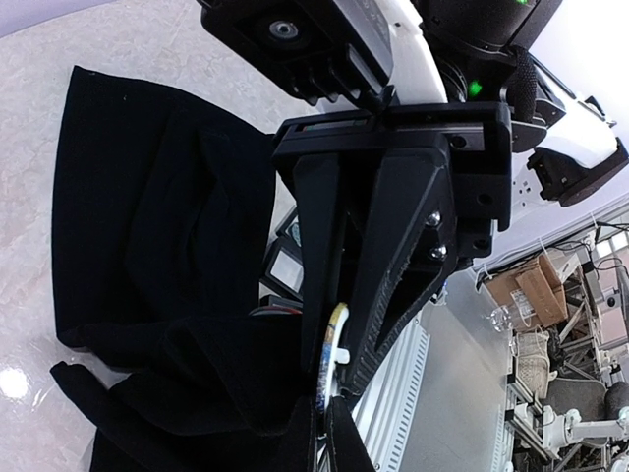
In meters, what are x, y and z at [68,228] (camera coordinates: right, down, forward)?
(-0.250, -0.006, 0.291)

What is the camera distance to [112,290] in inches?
11.68

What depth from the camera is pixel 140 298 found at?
0.997ft

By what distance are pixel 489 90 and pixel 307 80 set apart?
4.87 inches

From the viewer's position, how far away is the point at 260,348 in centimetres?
12.4

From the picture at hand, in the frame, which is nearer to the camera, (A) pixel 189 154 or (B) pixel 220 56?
(A) pixel 189 154

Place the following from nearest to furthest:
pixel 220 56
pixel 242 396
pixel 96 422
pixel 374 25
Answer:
pixel 374 25
pixel 242 396
pixel 96 422
pixel 220 56

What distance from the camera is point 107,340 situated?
0.253m

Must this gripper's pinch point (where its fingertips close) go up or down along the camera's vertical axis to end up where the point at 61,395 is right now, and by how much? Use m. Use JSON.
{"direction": "down", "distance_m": 0.092}

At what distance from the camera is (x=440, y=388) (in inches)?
22.47

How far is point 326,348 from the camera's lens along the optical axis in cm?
9.3

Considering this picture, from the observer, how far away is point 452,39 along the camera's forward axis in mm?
141

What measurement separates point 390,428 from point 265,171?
0.428 meters

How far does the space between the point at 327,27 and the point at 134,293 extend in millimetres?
314

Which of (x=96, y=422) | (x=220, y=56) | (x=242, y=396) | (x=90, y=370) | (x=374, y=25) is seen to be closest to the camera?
(x=374, y=25)

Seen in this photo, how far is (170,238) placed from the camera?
35.7 centimetres

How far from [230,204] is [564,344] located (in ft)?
13.046

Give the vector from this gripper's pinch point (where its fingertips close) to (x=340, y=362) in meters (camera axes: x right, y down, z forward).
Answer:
(0.008, -0.015, 0.005)

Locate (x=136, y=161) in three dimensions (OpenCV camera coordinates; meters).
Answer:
(-0.212, -0.087, 0.371)

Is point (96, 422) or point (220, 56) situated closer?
point (96, 422)

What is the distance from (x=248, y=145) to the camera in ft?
1.631

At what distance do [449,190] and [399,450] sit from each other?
1.606ft

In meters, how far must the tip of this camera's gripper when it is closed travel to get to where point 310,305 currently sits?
0.034

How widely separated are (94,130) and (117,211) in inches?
4.53

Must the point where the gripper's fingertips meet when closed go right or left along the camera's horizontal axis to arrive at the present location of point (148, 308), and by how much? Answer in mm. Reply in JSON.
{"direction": "left", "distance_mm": 160}

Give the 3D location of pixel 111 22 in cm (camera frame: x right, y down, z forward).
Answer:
(-33.1, -34.8, 42.4)

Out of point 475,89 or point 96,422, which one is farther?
point 96,422
